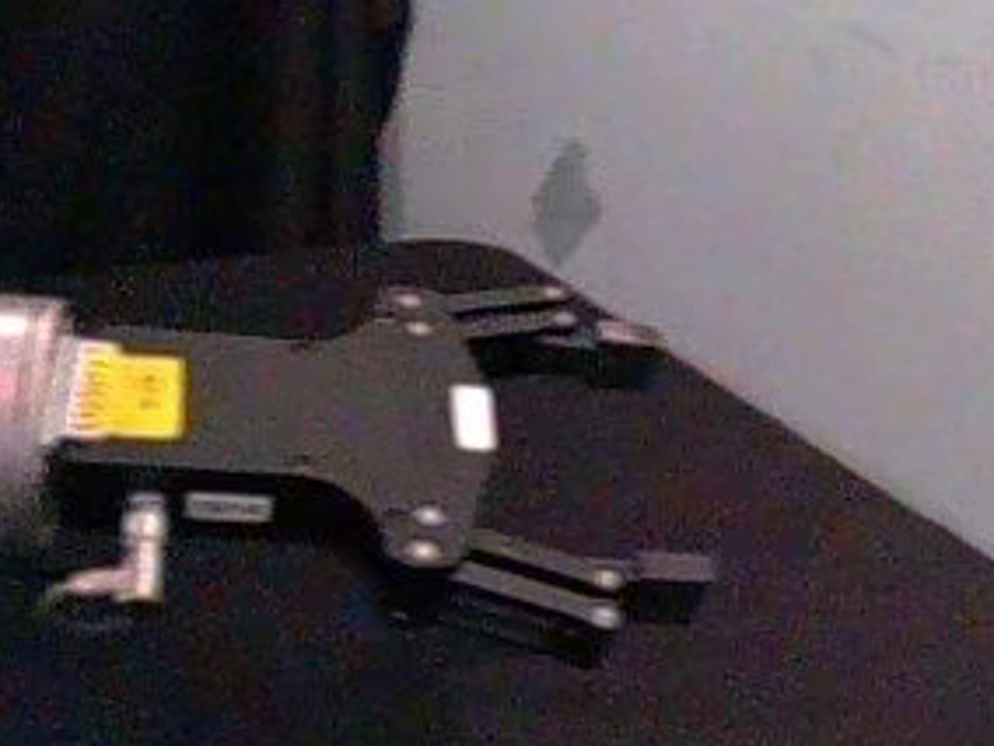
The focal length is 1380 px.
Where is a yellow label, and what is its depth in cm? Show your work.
Location: (134, 394)
Endpoints: (83, 391), (185, 397)
Apparent span = √((185 − 83)² + (397 − 391)²) = 102 px
Real span ≈ 2.2 cm
Distance = focal length × real span / apparent span = 1380 × 2.2 / 102 = 29.8 cm
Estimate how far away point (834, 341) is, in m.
0.628
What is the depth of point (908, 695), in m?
0.471
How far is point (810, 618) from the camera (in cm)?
50.9
